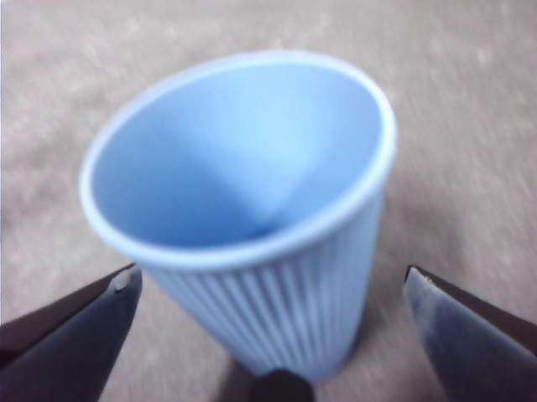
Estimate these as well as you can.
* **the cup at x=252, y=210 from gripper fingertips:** 1.5 in
